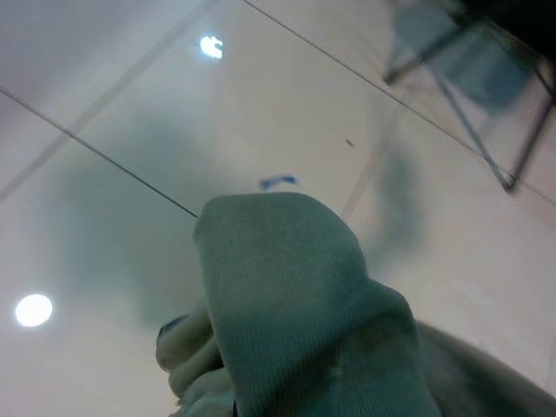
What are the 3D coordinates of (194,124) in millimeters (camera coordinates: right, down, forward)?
(-181, -173, 740)

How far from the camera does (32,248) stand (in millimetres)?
612

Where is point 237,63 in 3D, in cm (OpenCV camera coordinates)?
(-9.8, -32.6, 80.3)

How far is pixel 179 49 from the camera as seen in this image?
0.794 metres

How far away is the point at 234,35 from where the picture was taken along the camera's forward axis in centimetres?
82.7

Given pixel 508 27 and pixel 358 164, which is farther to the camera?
pixel 508 27

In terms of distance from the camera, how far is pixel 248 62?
2.653 feet

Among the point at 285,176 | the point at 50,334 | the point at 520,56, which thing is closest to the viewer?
the point at 50,334

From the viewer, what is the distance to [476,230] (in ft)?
2.513

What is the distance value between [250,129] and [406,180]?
35.6 cm

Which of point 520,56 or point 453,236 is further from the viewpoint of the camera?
point 520,56

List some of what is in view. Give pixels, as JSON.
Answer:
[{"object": "grey-green cloth cover", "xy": [295, 295]}]

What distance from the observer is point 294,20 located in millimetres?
865

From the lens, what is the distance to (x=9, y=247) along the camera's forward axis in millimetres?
607

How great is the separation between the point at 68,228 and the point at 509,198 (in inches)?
36.38

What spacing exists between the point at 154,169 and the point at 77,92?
23.9cm

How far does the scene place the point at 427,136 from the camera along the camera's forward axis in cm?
81.8

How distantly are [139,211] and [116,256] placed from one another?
3.62 inches
